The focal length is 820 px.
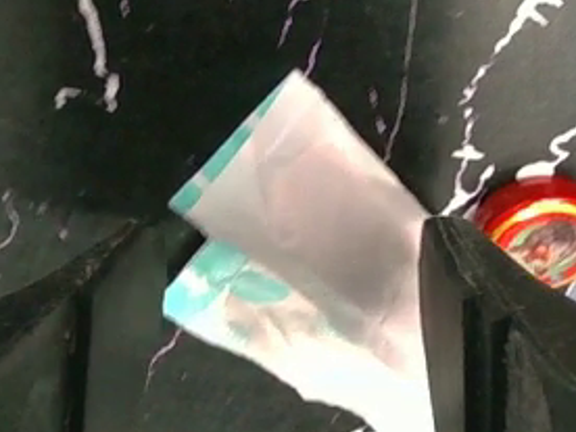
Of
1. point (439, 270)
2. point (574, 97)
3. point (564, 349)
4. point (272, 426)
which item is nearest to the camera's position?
point (564, 349)

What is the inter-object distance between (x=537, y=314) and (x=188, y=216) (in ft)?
0.265

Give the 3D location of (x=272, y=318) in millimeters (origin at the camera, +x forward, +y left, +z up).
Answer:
(168, 3, -20)

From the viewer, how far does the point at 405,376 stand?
172mm

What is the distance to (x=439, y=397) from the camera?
0.391ft

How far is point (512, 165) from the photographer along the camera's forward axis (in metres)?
0.153

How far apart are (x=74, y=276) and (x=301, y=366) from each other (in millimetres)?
73

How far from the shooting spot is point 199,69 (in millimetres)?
138

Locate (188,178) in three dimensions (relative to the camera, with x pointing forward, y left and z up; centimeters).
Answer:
(15.4, 1.8, 0.7)

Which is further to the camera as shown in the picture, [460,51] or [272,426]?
[272,426]

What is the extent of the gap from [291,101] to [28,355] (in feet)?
0.234

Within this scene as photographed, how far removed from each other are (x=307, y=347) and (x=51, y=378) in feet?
0.292

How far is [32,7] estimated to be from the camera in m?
0.130

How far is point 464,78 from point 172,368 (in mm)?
95

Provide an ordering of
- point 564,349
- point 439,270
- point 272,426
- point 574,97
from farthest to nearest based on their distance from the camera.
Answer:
point 272,426 > point 574,97 > point 439,270 > point 564,349

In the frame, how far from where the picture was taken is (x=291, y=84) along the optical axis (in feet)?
0.460

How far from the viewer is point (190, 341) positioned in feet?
0.606

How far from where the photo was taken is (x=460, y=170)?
0.504ft

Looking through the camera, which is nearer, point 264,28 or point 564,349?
point 564,349

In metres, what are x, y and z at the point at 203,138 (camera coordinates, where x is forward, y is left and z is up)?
(0.148, 0.015, 0.014)

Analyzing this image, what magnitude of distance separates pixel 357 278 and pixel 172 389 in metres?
0.060

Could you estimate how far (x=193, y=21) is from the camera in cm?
13.2
